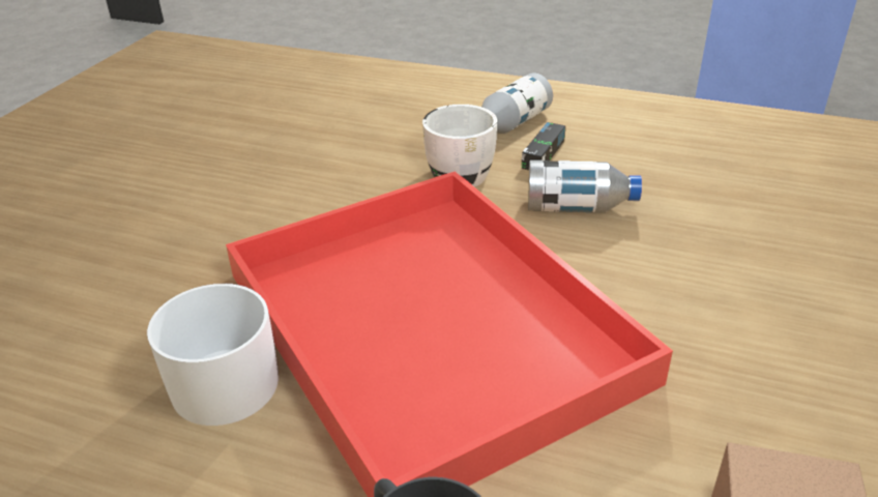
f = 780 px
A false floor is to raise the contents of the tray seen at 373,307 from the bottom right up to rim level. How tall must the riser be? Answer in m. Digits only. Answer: 0.035
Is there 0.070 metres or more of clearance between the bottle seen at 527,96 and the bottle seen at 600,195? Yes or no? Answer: Yes.
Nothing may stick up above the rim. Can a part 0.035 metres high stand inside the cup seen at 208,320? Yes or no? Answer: Yes.
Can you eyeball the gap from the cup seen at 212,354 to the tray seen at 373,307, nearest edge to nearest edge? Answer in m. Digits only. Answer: 0.008
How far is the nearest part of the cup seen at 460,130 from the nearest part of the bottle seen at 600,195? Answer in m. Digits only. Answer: 0.051
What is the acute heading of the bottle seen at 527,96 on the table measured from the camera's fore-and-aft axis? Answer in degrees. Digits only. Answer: 42
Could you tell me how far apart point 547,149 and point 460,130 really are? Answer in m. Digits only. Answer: 0.115
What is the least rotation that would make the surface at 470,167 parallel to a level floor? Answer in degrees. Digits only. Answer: 82
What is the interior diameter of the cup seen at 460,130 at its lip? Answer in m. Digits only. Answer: 0.084
